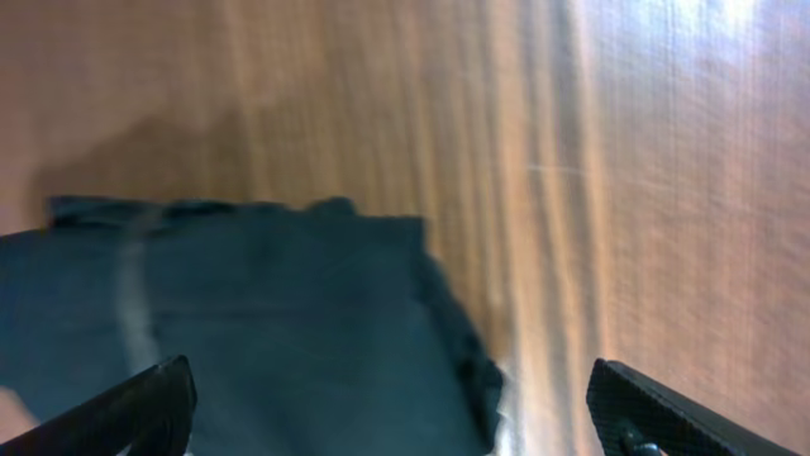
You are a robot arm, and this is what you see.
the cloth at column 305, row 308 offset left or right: 0.031 m left.
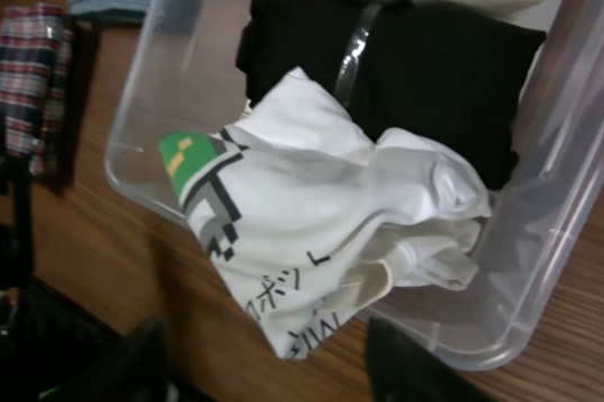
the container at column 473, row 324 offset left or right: 0.098 m right.
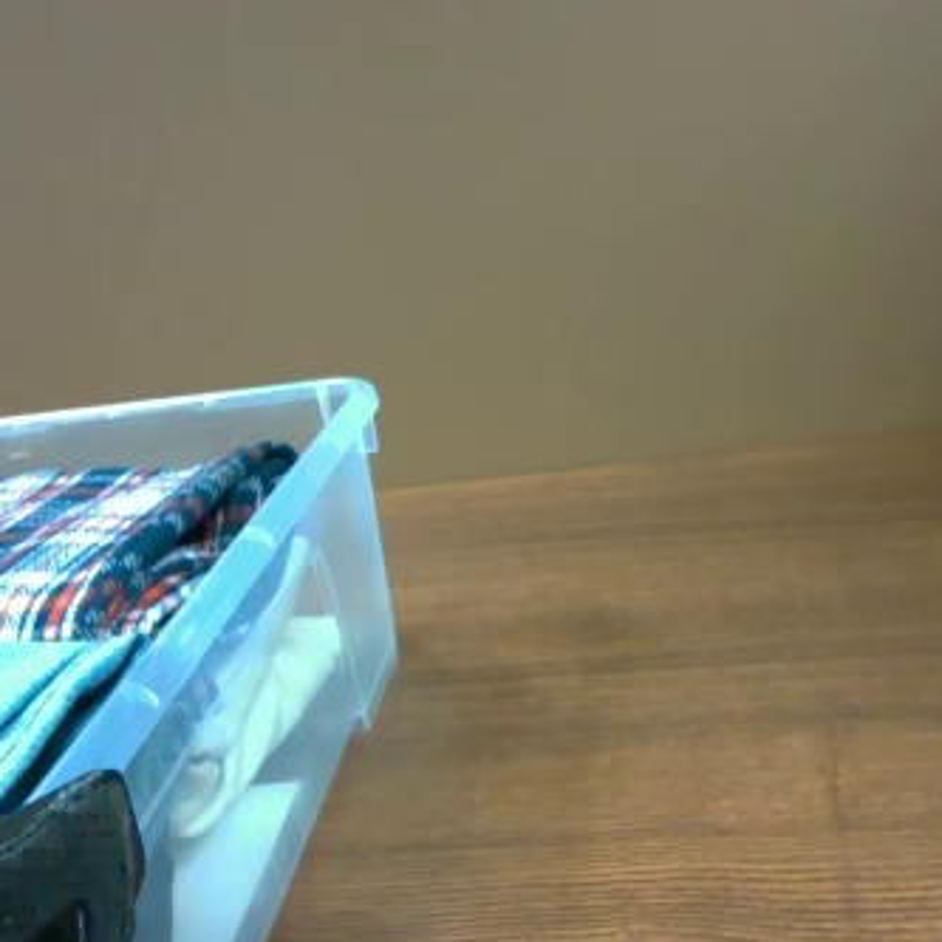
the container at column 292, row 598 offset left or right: 0.112 m left.
